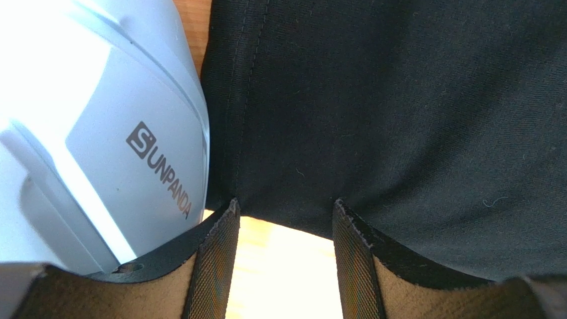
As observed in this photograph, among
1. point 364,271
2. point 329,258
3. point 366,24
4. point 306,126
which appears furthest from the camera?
point 329,258

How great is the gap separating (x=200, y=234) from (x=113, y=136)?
0.042m

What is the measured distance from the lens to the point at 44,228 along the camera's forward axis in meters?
0.063

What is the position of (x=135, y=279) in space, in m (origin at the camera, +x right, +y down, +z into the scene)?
(-0.029, 0.023, 0.062)

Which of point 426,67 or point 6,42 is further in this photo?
point 426,67

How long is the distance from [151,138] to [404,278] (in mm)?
66

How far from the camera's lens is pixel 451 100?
114 mm

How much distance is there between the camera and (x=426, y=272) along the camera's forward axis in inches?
2.80

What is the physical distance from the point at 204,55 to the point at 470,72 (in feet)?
0.308

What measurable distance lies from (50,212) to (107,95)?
0.026m

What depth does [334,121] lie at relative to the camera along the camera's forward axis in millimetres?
125

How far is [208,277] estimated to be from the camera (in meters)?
0.090

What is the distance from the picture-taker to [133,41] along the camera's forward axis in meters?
0.077

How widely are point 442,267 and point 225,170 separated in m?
0.094

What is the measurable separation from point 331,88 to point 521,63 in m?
0.062

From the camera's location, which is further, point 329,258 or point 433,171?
point 329,258

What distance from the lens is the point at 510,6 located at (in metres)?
0.096

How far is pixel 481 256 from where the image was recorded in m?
0.144

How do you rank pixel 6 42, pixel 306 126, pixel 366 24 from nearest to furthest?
1. pixel 6 42
2. pixel 366 24
3. pixel 306 126

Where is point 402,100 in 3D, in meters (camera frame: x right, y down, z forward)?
(0.043, -0.021, 0.117)

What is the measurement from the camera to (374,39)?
0.109 meters

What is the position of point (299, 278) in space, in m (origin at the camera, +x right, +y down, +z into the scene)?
(0.009, 0.068, 0.183)

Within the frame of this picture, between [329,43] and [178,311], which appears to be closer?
[178,311]
